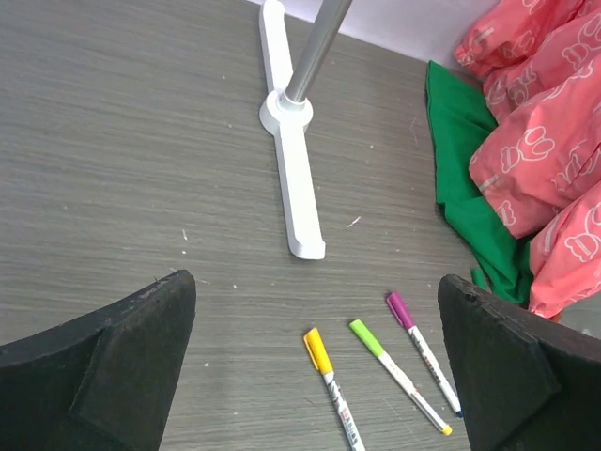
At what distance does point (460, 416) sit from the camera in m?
0.396

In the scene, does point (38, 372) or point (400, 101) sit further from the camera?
point (400, 101)

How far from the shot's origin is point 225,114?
46.4 cm

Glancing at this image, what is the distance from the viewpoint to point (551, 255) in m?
0.438

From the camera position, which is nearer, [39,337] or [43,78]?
[39,337]

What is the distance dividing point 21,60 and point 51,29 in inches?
2.07

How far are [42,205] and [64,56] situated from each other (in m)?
0.171

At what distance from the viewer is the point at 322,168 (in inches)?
18.92

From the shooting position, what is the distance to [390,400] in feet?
1.252

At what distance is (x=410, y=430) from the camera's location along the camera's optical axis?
0.376 meters

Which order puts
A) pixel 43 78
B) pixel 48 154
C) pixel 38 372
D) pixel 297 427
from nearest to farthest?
pixel 38 372
pixel 297 427
pixel 48 154
pixel 43 78

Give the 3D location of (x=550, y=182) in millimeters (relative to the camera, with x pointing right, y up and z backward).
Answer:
(298, 51, -464)

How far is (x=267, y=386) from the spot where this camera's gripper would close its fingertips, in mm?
235

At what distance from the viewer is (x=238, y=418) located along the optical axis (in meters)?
0.329

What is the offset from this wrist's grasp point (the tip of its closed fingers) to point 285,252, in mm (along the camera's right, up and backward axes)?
(-20, -8, -264)

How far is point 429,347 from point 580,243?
0.192 metres

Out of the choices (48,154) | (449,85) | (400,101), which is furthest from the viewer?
(449,85)

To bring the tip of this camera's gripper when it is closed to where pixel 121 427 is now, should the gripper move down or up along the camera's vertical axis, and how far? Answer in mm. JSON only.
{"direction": "down", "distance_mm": 28}

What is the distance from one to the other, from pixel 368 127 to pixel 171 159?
26.4 cm

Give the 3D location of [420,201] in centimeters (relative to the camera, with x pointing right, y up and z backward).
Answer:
(15.5, 3.1, -51.5)

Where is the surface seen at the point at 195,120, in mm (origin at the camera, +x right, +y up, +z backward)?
(-113, 113, -446)

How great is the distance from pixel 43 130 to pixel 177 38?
196 millimetres

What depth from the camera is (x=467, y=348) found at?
0.115 metres

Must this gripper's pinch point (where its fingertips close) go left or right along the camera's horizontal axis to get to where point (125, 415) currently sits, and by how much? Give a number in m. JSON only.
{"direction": "left", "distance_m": 0.047}

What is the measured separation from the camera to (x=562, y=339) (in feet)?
0.251

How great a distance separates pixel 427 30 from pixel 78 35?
494mm

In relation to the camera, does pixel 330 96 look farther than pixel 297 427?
Yes
